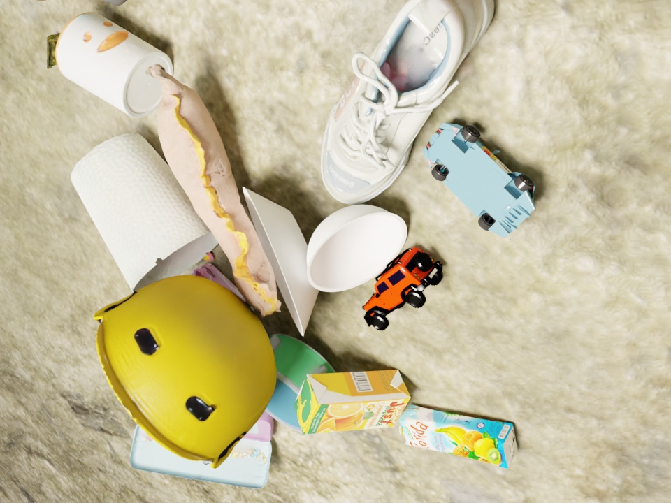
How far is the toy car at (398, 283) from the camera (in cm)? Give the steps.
Edges: (424, 251), (370, 326)
True size ≈ 9.4 cm
Apparent size = sqrt((424 - 370)^2 + (326 - 251)^2) = 92 px
Focal length ≈ 640 px
Distance = focal length * true size / apparent size = 640 * 9.4 / 92 = 65.4 cm
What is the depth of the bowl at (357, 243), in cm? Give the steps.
Edges: (307, 247), (403, 247)
True size ≈ 9.6 cm
Apparent size = 403 - 307 = 96 px
Distance = focal length * true size / apparent size = 640 * 9.6 / 96 = 64.0 cm
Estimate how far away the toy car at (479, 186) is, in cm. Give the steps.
Edges: (435, 132), (524, 220)
True size ≈ 10.9 cm
Apparent size = sqrt((524 - 435)^2 + (220 - 132)^2) = 125 px
Distance = focal length * true size / apparent size = 640 * 10.9 / 125 = 55.8 cm
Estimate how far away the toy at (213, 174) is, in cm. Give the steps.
Edges: (159, 66), (258, 311)
True size ≈ 28.3 cm
Apparent size = sqrt((258 - 159)^2 + (311 - 66)^2) = 264 px
Distance = focal length * true size / apparent size = 640 * 28.3 / 264 = 68.6 cm
